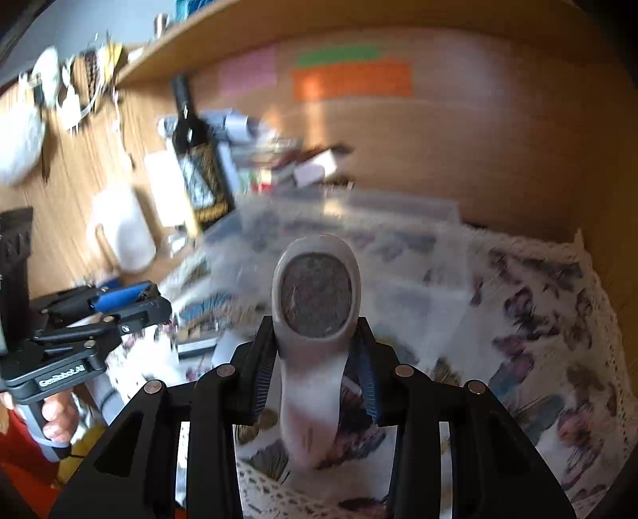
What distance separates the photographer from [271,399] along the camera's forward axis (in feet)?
0.573

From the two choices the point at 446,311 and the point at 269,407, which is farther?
the point at 446,311

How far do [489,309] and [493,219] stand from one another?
22.1 cm

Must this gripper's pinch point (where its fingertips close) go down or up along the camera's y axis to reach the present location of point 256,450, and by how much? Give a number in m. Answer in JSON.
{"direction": "down", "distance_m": 0.098}

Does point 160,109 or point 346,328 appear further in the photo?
point 160,109

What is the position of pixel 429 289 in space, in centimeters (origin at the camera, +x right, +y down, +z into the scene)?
(12.7, 2.7, 24.8)

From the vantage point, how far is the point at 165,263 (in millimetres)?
373

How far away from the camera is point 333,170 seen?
358 mm

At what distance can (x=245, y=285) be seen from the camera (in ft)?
0.942

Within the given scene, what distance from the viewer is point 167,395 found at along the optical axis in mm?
65

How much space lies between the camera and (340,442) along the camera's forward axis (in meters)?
0.141

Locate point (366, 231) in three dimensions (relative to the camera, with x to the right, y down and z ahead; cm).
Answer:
(7.8, -4.9, 35.3)

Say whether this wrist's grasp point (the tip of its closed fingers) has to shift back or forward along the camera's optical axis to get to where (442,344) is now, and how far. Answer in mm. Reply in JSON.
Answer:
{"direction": "forward", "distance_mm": 64}

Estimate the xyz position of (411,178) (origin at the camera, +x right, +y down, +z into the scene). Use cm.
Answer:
(16.6, -14.7, 37.7)

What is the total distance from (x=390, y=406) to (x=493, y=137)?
15.96 inches

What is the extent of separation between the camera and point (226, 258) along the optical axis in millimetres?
338

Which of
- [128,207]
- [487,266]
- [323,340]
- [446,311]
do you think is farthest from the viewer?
[128,207]

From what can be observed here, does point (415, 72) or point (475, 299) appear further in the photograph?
point (415, 72)

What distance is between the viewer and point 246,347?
9.3cm

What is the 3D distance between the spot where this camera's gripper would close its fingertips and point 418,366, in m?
0.111

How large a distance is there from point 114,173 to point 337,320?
1.574 feet

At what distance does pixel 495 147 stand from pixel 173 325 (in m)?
0.510

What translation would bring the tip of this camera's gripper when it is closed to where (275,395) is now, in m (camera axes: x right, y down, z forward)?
(-0.031, 0.068, 0.048)

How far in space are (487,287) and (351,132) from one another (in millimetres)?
318

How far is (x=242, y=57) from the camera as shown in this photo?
0.341m

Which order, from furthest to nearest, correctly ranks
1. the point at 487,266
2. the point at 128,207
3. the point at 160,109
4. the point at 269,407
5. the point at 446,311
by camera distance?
the point at 160,109, the point at 128,207, the point at 487,266, the point at 446,311, the point at 269,407

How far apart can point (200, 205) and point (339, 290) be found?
0.332 meters
